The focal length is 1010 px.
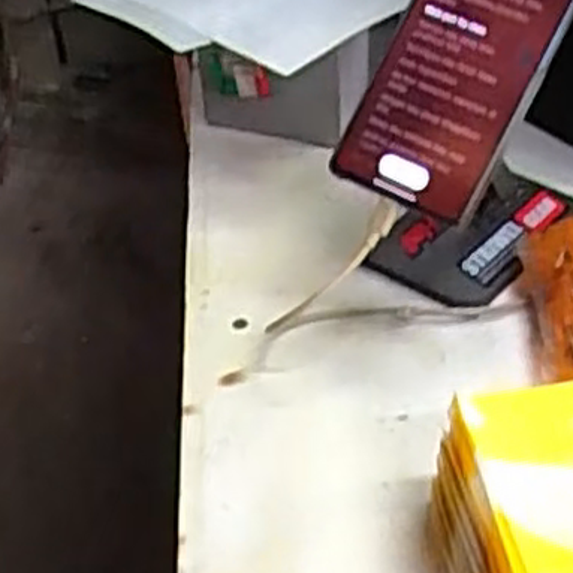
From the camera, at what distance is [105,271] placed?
1.70m

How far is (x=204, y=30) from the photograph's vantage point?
62.0cm

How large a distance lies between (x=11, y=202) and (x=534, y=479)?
159.6 cm

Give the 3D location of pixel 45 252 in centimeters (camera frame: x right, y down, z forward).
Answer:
(-39.9, -5.6, 174.3)

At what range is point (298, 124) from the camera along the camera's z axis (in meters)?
0.65

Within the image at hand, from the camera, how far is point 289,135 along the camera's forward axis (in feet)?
2.18

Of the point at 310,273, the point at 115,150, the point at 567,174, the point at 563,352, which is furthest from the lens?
the point at 115,150

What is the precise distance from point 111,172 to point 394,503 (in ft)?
4.71

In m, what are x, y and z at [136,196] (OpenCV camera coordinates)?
(-0.250, -0.150, 1.752)

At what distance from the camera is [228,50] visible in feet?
1.96

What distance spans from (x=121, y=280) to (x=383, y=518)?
1275mm

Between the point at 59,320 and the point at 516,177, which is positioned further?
the point at 59,320

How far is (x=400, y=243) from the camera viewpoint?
1.830 feet

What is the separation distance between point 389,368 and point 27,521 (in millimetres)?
949

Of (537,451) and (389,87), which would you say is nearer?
(537,451)

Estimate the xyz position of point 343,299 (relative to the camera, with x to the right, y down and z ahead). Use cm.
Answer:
(3.1, 0.7, 54.2)

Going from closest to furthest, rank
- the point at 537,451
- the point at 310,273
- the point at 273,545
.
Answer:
the point at 537,451 < the point at 273,545 < the point at 310,273

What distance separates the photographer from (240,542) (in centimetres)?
43.4

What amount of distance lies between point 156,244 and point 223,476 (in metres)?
1.25

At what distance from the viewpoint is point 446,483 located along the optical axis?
1.340ft

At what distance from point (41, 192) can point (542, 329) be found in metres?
1.46

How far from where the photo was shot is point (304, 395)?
19.34 inches

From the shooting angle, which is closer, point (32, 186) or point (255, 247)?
point (255, 247)
